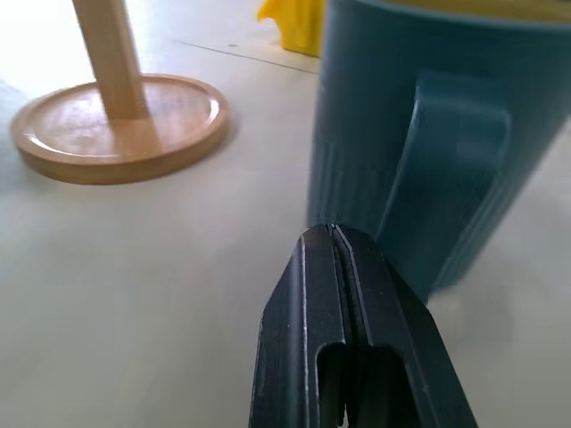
### which one closer to camera, the point at <349, 269> or the point at <293, 31>?
The point at <349, 269>

### How far apart are the point at <325, 162> and the point at <318, 148> in real space, point to point?
0.6 centimetres

### Roughly how much farther back than the point at <407, 299> is the point at <318, 148>?
5.2 centimetres

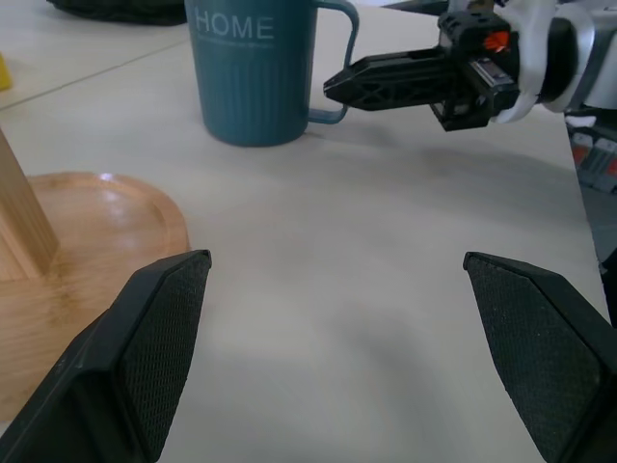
### which one closer to camera, the point at <2, 107> or the point at <586, 354>?
The point at <586, 354>

### How far apart are the point at <591, 414> and the point at <585, 358> in real space, point to point?
0.9 centimetres

### Roughly how much farther back than the point at <591, 414> is the point at <332, 364>?
8.4 centimetres

